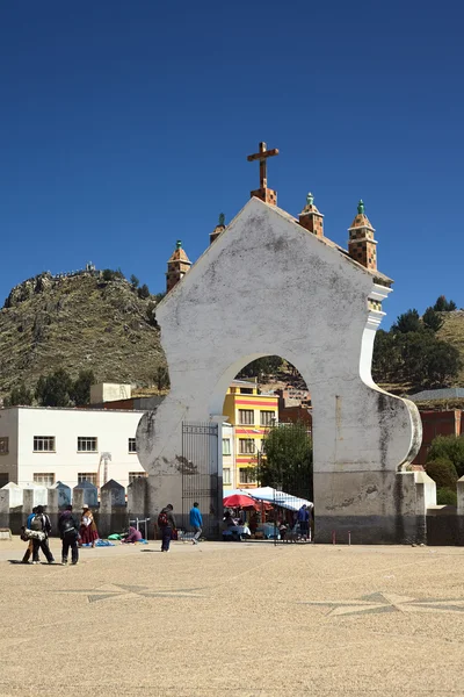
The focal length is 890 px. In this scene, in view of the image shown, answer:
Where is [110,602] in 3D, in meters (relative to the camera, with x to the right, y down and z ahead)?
(-1.70, 3.55, 12.42)

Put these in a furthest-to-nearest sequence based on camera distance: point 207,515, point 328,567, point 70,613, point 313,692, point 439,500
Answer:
point 439,500
point 207,515
point 328,567
point 70,613
point 313,692

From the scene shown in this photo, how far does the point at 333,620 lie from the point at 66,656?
3.24 m

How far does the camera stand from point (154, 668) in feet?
26.4

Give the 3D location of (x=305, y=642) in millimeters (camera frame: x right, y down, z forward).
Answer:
(746, 2979, 8977)

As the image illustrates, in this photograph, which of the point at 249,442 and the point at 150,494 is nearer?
the point at 150,494

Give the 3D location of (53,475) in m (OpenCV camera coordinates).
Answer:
(-10.45, 7.46, 52.00)

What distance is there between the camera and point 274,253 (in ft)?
74.2

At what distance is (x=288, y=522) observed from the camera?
3728cm

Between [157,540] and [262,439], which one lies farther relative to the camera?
[262,439]

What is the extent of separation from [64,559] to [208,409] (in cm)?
677

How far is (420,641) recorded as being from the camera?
8797mm

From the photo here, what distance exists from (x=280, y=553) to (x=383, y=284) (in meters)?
6.99

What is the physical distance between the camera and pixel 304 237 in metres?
22.1

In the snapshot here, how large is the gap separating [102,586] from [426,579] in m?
5.08

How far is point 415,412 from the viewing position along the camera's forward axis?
20234mm

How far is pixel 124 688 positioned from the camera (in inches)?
290

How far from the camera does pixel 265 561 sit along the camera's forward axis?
56.2 ft

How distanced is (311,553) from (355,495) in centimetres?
281

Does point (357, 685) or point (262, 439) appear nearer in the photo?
point (357, 685)

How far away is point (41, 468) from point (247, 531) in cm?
2871

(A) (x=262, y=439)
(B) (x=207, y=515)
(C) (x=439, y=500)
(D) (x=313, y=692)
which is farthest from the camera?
(A) (x=262, y=439)

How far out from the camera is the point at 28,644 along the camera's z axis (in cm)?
943
